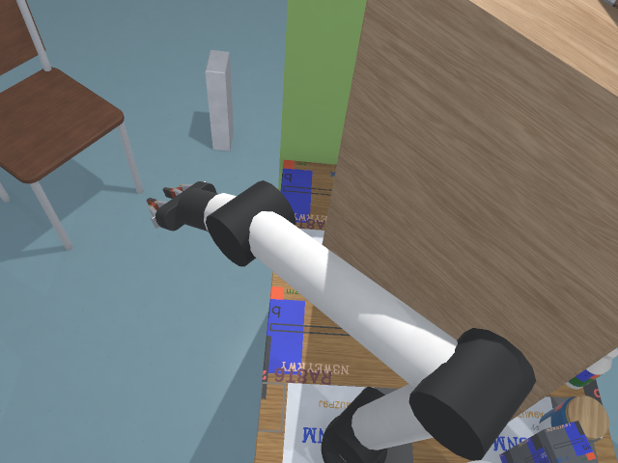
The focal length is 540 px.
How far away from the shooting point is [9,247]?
7.300ft

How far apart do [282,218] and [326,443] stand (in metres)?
0.468

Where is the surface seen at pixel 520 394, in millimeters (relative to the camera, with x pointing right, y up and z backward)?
(222, -171, -548)

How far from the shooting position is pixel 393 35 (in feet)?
2.202

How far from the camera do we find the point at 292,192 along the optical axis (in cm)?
136.7

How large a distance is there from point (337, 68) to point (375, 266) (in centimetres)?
45.3

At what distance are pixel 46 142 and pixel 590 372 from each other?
1843mm

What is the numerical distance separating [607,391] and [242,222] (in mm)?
1924

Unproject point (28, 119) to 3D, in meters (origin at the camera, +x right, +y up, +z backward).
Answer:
(-1.011, 0.408, -2.003)

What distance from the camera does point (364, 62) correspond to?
2.426ft

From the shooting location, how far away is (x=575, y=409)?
3.185ft

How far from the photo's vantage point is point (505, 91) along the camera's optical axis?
58.7 centimetres

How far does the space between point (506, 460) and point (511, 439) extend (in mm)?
58

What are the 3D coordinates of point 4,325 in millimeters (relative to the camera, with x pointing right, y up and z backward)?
(-1117, -346, -2043)

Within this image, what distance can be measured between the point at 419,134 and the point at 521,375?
34.8 cm

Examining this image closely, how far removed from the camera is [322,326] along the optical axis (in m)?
1.167

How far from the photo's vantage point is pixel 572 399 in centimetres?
98.2

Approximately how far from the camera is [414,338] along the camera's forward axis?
59.4 centimetres
